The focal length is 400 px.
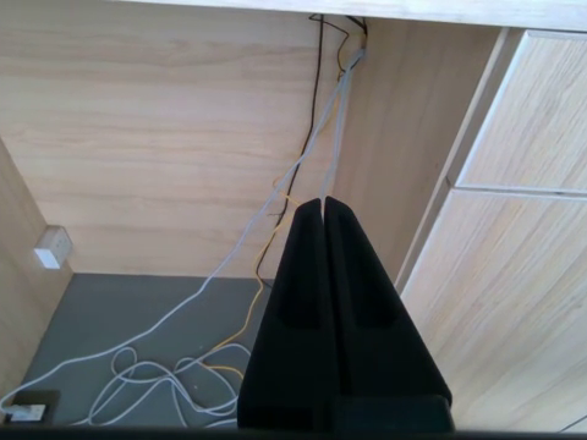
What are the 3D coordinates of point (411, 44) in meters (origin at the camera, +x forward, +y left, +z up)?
(0.445, -0.126, 0.189)

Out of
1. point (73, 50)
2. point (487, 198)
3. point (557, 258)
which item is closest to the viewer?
point (487, 198)

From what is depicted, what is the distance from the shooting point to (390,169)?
49.8cm

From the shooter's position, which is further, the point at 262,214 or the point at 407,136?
the point at 262,214

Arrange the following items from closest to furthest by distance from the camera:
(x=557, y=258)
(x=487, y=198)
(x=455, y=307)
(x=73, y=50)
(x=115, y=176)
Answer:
(x=487, y=198), (x=557, y=258), (x=455, y=307), (x=73, y=50), (x=115, y=176)

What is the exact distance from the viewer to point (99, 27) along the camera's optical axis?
715 mm

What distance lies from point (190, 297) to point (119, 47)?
666 mm

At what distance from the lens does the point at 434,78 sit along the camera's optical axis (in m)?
0.375

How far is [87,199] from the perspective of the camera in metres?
0.995

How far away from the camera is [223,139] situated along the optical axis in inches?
34.03

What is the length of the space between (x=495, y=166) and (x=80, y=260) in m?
1.143

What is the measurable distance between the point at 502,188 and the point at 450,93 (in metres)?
0.095

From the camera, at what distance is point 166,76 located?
774 millimetres

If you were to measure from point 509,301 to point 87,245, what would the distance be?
1.034 meters

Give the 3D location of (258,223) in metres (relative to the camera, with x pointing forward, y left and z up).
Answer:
(1.036, 0.094, -0.010)

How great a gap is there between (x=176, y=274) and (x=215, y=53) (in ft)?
2.225

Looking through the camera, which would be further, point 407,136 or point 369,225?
point 369,225

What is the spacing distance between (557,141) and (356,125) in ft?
1.349

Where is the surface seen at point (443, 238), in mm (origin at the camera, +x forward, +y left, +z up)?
(404, -147, -20)

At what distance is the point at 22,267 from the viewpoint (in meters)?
0.963

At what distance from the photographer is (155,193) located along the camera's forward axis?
97.8 centimetres

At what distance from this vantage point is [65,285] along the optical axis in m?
1.141
